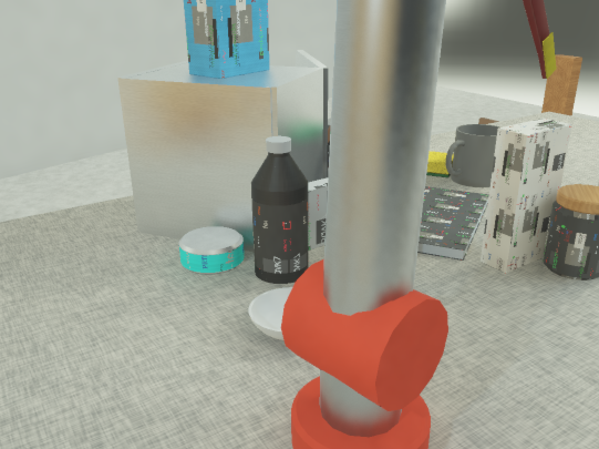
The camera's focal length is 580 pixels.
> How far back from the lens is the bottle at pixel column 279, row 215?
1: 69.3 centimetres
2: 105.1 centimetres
1
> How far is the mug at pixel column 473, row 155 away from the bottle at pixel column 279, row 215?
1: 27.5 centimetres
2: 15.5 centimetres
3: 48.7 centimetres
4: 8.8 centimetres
3
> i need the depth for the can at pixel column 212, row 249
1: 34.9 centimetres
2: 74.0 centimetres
2
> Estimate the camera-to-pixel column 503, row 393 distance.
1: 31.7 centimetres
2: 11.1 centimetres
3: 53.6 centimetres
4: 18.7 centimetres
3
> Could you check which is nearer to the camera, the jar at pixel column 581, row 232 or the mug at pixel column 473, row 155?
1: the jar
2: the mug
1
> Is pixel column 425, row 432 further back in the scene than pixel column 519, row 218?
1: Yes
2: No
2
